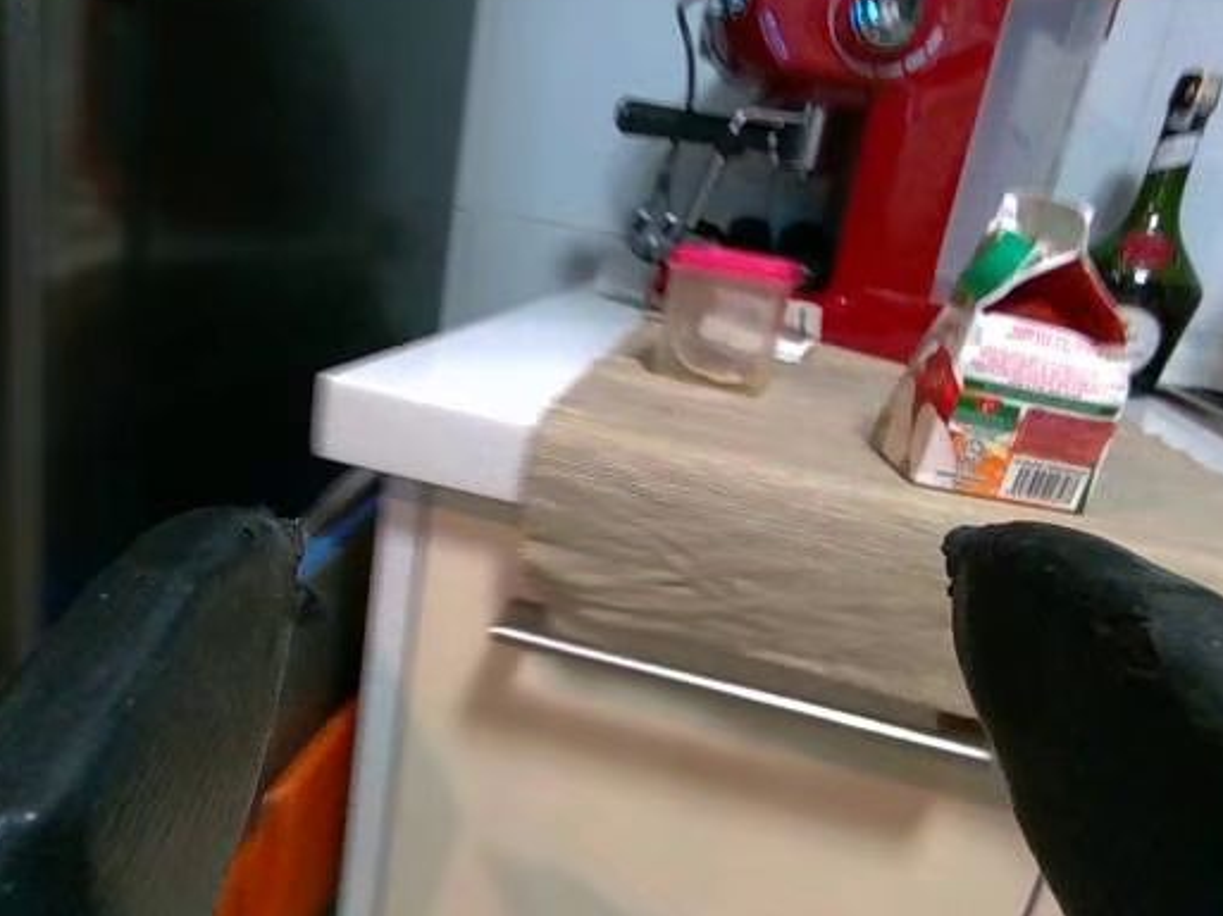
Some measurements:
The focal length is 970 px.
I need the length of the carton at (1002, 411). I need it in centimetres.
roughly 10.5 centimetres
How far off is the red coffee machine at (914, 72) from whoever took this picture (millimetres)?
roughly 627 millimetres
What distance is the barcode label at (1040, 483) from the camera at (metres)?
roughly 0.367 metres
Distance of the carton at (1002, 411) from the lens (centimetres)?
roughly 35.8 centimetres
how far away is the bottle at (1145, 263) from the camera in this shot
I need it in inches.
roughly 28.4 inches
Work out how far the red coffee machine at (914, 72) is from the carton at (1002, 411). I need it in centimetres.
roughly 36.1 centimetres
